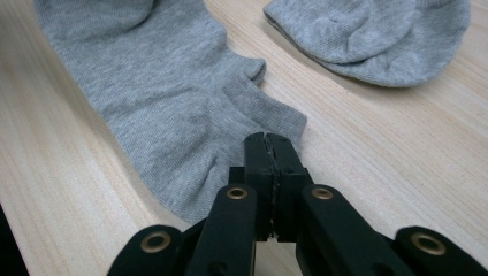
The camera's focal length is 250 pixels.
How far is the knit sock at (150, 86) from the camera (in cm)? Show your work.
Real span ~ 7.8 cm
Edges: (104, 120), (225, 31)
Apparent span = sqrt((225 - 104)**2 + (120 - 31)**2) = 150 px
Distance = focal length * real span / apparent span = 250 * 7.8 / 150 = 13.0 cm
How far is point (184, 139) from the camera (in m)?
0.098
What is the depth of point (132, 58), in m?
0.130
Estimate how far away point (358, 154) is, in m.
0.116
